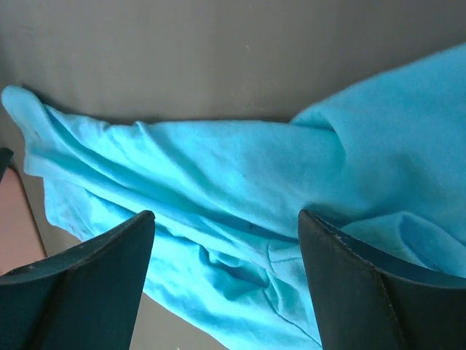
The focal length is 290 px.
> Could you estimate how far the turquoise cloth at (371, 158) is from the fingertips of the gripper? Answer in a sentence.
From the end effector fingertips to the turquoise cloth at (371, 158) it is 7.4 centimetres.
